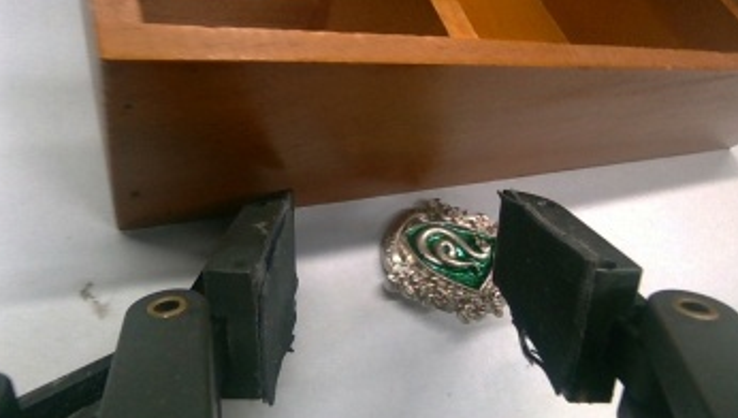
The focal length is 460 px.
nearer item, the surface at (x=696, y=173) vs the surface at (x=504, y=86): surface at (x=504, y=86)
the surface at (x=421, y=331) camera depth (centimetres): 11.5
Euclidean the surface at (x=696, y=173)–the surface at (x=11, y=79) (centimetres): 24.2
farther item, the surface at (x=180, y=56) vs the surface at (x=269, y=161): surface at (x=269, y=161)
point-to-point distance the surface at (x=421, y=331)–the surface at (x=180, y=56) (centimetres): 8.3
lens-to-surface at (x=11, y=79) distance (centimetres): 10.6
